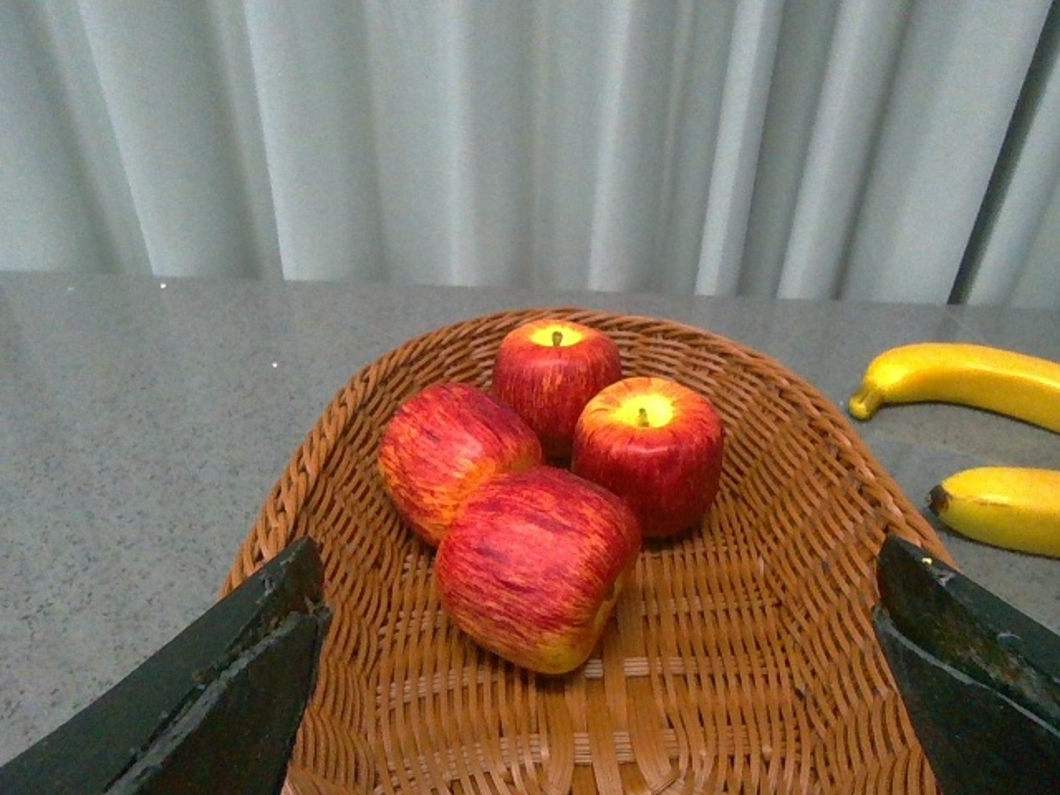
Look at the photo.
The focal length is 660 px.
**gripper aperture needed for the apple at [535, 558]?
(1) 0.039 m
(2) 0.062 m
(3) 0.099 m**
2

**how far is it the banana at [1002, 505] to the wicker basket at [737, 678]
(1) 0.171 m
(2) 0.080 m**
1

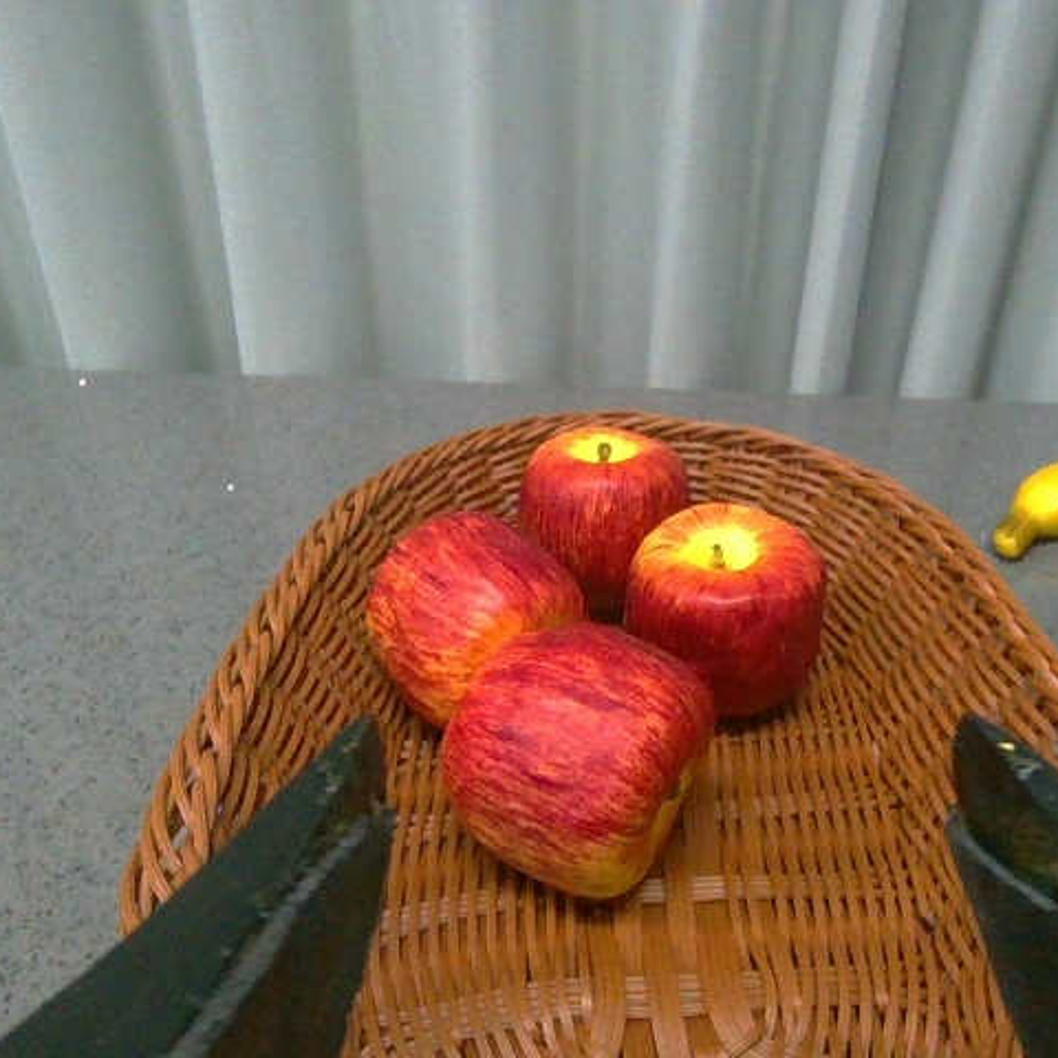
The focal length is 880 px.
**how far is it the apple at [576, 743] to the wicker basket at [801, 924]
(1) 0.057 m
(2) 0.128 m
(3) 0.085 m**
3

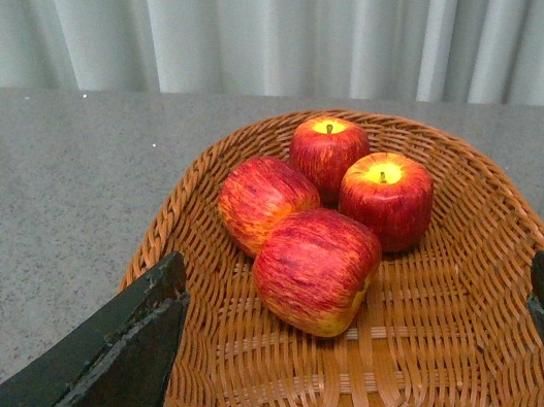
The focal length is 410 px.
**how far is it the wicker basket at [442, 337] to the apple at [316, 265]
(1) 0.447 m
(2) 0.096 m
(3) 0.207 m**
2

